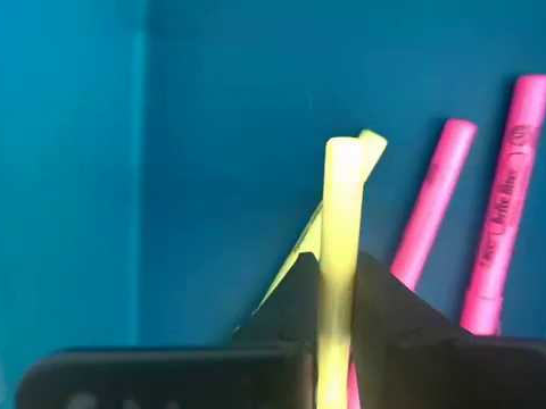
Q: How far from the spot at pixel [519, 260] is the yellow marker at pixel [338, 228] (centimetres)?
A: 9.1 centimetres
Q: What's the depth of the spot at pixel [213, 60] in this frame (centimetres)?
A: 11.6 centimetres
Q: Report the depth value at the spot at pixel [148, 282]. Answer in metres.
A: 0.141 metres
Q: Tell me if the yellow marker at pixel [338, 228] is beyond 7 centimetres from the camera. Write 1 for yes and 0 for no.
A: 1
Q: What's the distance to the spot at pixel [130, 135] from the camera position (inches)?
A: 4.8 inches
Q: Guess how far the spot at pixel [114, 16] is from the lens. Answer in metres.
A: 0.113 metres
